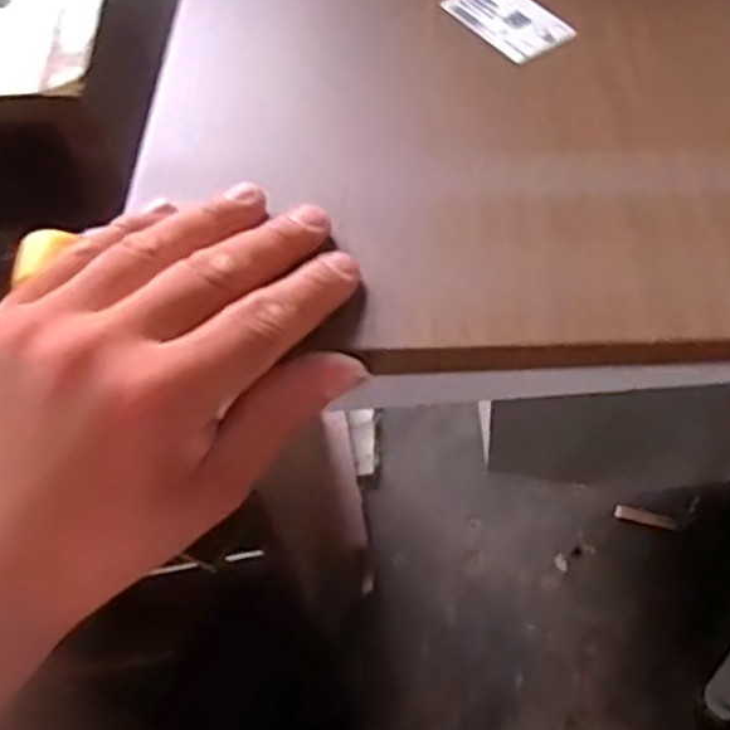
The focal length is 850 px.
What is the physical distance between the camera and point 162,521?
0.30 meters

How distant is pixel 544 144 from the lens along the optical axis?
37.3 cm

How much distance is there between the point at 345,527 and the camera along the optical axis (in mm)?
1181

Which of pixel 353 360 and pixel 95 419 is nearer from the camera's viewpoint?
pixel 95 419

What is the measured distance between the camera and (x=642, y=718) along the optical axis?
107.2 centimetres

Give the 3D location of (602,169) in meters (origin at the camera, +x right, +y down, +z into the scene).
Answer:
(0.103, -0.086, 0.359)

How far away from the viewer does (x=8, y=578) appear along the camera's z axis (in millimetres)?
295

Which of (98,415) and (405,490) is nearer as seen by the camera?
(98,415)

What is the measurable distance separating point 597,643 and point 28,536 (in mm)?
1006

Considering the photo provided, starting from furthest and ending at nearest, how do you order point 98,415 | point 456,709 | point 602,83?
point 456,709, point 602,83, point 98,415

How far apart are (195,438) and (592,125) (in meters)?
0.22

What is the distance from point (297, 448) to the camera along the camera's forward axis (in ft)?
3.91

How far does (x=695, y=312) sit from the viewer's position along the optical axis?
307 millimetres

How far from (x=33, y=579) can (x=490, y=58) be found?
0.30m

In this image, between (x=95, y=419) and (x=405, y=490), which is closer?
(x=95, y=419)

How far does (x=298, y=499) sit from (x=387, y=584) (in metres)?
0.17

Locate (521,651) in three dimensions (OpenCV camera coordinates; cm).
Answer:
(21.4, 39.0, 114.5)

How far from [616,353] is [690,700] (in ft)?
3.08

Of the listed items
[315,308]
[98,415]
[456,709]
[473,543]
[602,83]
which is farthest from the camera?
[473,543]

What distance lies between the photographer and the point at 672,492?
119.9 centimetres

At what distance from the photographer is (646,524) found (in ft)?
3.97

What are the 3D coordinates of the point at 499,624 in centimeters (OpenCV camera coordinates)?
(18.6, 36.0, 116.9)

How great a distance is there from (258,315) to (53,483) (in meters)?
0.08
